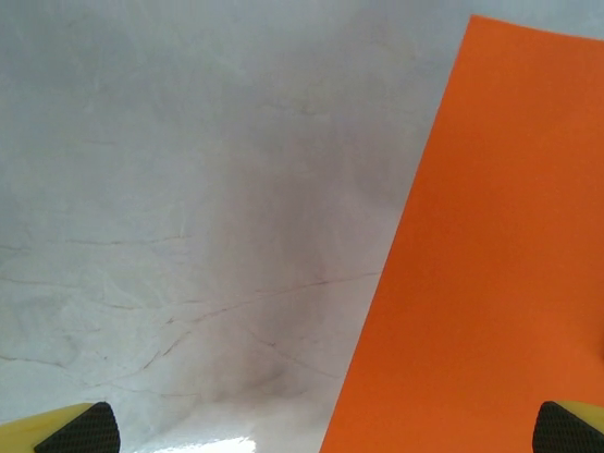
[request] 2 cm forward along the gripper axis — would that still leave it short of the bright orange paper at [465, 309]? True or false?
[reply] true
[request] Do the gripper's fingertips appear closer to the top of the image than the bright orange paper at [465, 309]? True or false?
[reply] false
